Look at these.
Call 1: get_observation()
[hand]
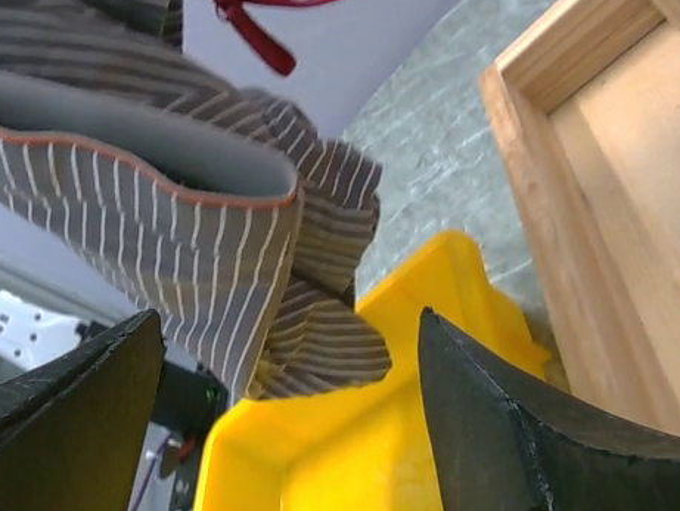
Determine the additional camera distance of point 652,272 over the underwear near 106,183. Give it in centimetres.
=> 9.2cm
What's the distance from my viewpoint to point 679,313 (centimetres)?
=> 24.1cm
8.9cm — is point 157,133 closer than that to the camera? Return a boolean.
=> False
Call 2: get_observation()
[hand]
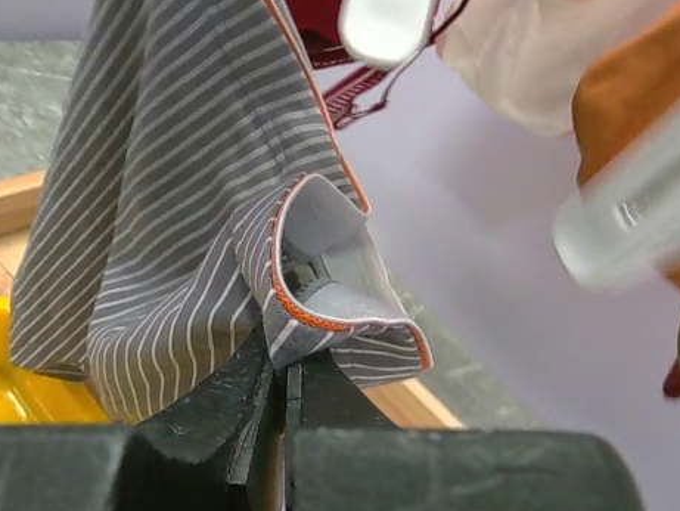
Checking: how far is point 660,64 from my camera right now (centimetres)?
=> 37.6cm
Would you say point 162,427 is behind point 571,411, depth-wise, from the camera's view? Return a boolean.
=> False
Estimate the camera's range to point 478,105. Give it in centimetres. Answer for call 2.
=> 59.8cm
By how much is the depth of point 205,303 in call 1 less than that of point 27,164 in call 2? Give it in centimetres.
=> 34.4cm
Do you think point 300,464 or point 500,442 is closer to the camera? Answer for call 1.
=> Point 500,442
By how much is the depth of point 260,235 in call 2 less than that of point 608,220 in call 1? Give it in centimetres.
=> 15.9cm
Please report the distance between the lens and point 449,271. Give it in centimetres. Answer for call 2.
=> 65.8cm
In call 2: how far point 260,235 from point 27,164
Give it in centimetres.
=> 50.2cm
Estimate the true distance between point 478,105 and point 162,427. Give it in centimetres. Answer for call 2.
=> 57.5cm
